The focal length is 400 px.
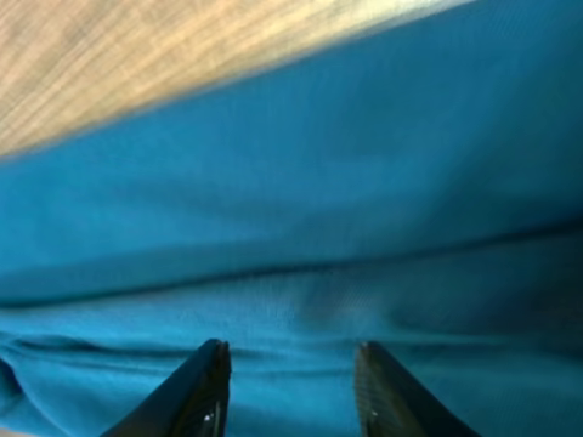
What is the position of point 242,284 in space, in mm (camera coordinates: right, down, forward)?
(-22, 30, 180)

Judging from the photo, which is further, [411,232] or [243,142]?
[243,142]

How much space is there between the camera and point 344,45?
0.429 feet

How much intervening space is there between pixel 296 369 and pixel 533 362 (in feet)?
0.30

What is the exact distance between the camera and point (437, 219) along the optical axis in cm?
13.1

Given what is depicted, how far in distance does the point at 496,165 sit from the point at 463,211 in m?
0.02

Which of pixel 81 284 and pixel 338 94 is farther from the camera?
pixel 81 284

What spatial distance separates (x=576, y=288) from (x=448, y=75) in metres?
0.07

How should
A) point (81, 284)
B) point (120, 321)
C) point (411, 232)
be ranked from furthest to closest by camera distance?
point (81, 284) → point (120, 321) → point (411, 232)

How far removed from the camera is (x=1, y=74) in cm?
24.9

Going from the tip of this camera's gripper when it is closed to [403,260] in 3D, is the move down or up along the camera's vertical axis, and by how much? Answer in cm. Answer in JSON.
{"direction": "up", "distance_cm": 1.9}

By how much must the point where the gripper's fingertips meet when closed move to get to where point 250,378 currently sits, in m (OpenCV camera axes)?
(-0.019, 0.041, 0.091)

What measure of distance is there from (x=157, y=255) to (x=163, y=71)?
3.65 inches

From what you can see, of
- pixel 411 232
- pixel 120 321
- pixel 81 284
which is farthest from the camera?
pixel 81 284

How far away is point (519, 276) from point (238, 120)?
0.376 ft

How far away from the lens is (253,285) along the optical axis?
6.92 inches

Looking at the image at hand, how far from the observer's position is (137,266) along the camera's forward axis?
0.22 meters

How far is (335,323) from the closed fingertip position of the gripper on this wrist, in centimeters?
6.3

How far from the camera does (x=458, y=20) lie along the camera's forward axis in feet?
0.37

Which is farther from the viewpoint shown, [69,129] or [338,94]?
[69,129]

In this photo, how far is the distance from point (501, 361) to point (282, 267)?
87mm

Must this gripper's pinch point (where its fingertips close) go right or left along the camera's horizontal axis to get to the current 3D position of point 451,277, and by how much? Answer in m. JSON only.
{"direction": "right", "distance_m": 0.054}

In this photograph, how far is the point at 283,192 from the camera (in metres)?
0.16

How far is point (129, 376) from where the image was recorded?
0.24m

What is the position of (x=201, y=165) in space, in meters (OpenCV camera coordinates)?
(-0.040, -0.024, 0.175)

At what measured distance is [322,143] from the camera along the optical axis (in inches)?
5.59

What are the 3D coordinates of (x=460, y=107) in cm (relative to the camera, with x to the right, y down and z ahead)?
(5.0, -3.3, 11.7)
